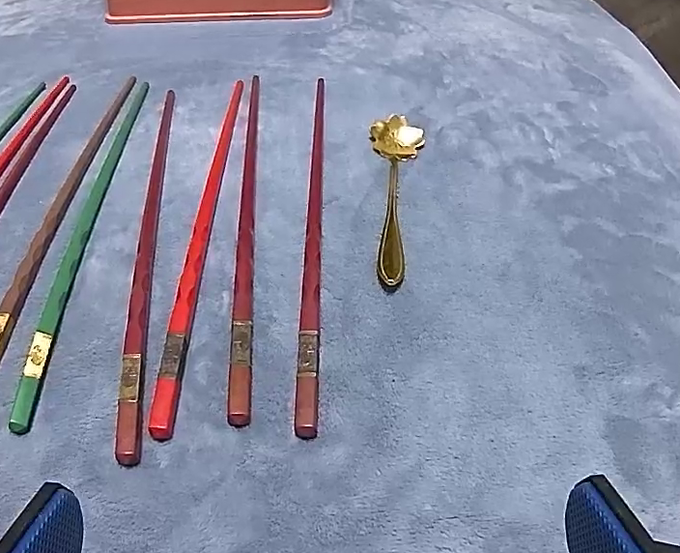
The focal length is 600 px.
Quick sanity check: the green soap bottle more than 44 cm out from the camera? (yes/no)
I can't spot any green soap bottle.
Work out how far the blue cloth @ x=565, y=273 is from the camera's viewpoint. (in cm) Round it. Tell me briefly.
25 cm or so.
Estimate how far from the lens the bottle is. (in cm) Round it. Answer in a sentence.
The camera can't see the bottle from here.
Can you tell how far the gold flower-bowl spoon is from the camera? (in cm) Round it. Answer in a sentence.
Its depth is about 28 cm.
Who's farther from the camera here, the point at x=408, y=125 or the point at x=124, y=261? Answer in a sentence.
That would be the point at x=408, y=125.
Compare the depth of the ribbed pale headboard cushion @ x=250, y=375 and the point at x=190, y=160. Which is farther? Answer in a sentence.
I don't see the ribbed pale headboard cushion anywhere in the frame.
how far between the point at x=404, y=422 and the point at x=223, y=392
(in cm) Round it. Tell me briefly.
6 cm
